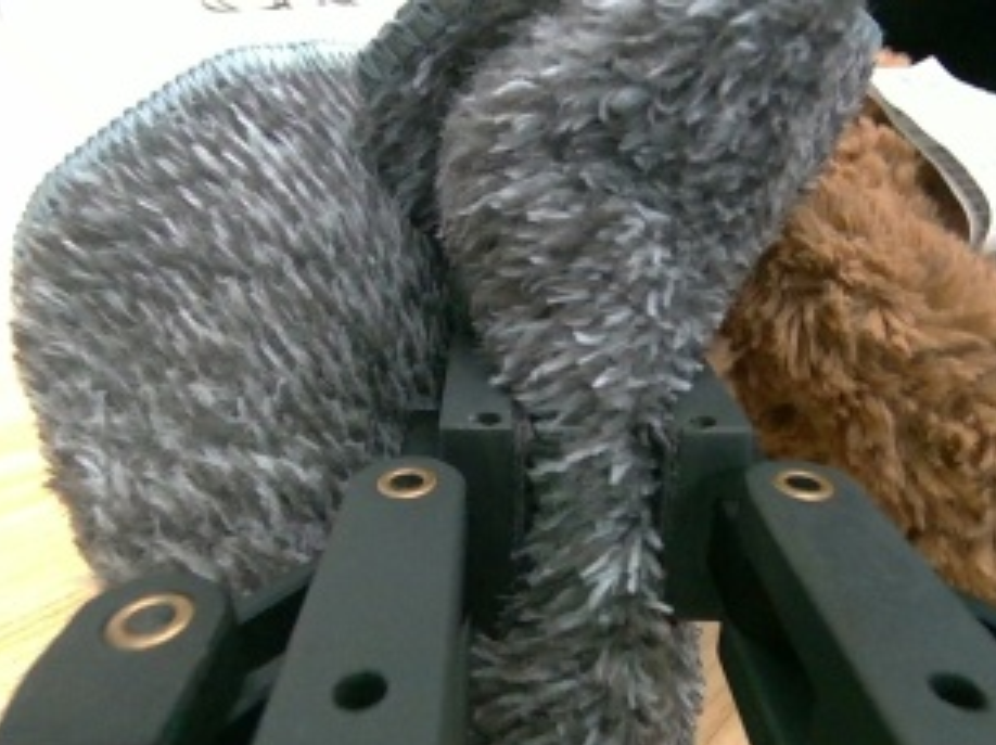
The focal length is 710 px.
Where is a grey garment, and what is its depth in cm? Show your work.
Position in the image: (229, 333)
Opposite edges: (34, 405), (428, 243)
Span in the image = √((428 - 34)² + (405 - 243)²) = 426 px
Physical span ≈ 6.3 cm
Depth = focal length · physical span / span in the image = 710 · 6.3 / 426 = 10.5 cm
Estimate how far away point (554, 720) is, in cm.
8.6
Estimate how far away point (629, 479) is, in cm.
8.6
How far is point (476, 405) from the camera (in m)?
0.09
